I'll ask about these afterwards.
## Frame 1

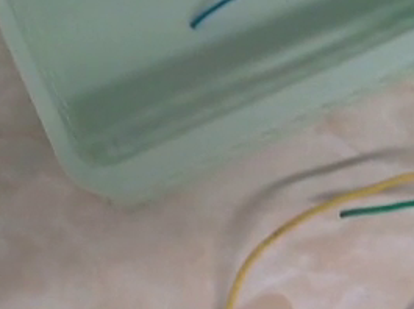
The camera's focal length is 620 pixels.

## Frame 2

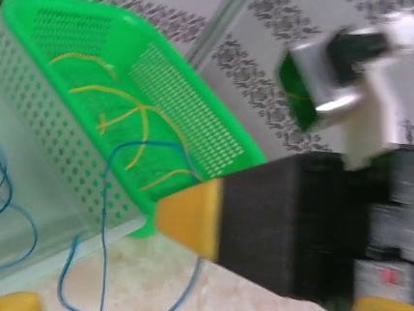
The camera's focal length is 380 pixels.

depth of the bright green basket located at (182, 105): 617 mm
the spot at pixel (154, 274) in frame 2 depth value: 437 mm
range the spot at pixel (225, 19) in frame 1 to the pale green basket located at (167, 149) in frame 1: 128 mm
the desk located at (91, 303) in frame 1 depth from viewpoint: 266 mm
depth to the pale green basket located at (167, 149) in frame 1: 201 mm
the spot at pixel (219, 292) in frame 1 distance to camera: 269 mm
